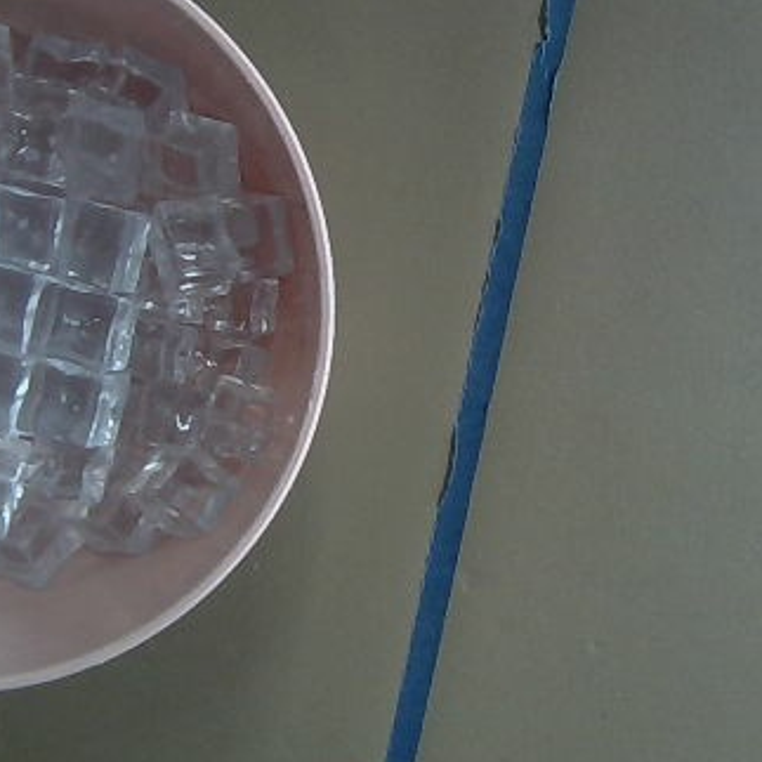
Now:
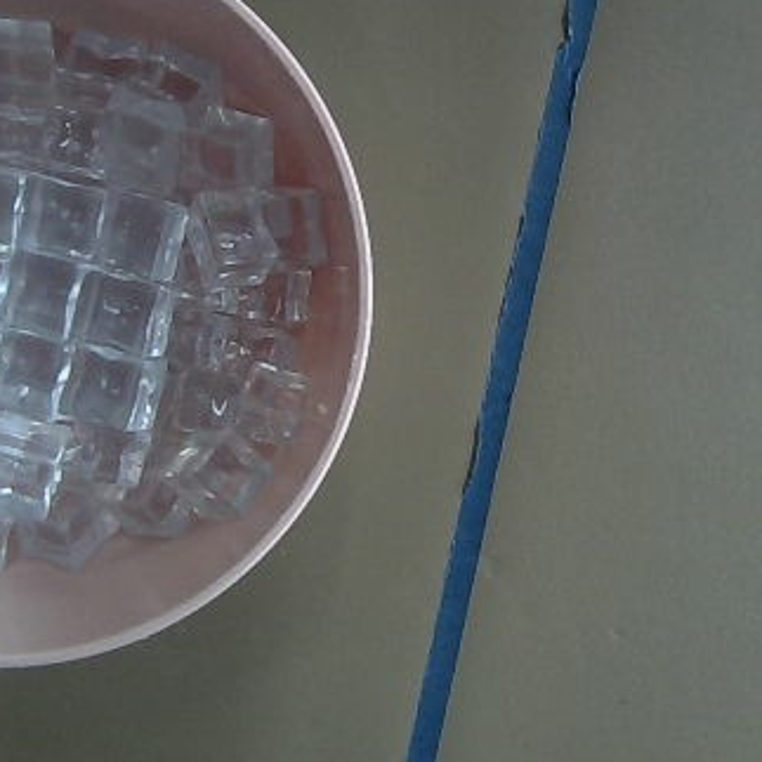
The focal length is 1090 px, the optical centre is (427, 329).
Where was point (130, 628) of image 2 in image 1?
[90, 652]
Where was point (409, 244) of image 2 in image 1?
[382, 250]
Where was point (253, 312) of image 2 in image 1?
[220, 322]
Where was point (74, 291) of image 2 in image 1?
[31, 303]
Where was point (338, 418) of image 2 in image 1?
[300, 434]
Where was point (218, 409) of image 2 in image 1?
[182, 423]
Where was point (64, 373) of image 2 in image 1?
[23, 388]
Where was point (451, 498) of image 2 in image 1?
[427, 510]
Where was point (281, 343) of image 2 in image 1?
[249, 354]
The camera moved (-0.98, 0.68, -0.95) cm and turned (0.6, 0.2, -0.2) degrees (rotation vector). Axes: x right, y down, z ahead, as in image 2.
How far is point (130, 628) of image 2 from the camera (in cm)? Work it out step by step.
In image 1: (90, 652)
Lens distortion: small
With the camera's turn undone = (90, 652) rotated by (-0.6, -0.2, 0.2) degrees = (84, 664)
Disparity in x = 84 - 130 = -46 px
Pixels from centre = 84 - 427 = -343 px
Depth = (focal length * move right - pixels from centre * move ahead) / disparity = (1090 * (-0.98) - (-343) * (-0.95)) / (-46) = (-1068.2 - 325.85) / (-46) = -1394.05 / (-46) = 30.3 cm
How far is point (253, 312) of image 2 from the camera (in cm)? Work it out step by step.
In image 1: (220, 322)
Lens distortion: small
With the camera's turn undone = (220, 322) rotated by (-0.6, -0.2, 0.2) degrees = (216, 333)
Disparity in x = 216 - 253 = -37 px
Pixels from centre = 216 - 427 = -211 px
Depth = (focal length * move right - pixels from centre * move ahead) / disparity = (1090 * (-0.98) - (-211) * (-0.95)) / (-37) = (-1068.2 - 200.45) / (-37) = -1268.65 / (-37) = 34.3 cm
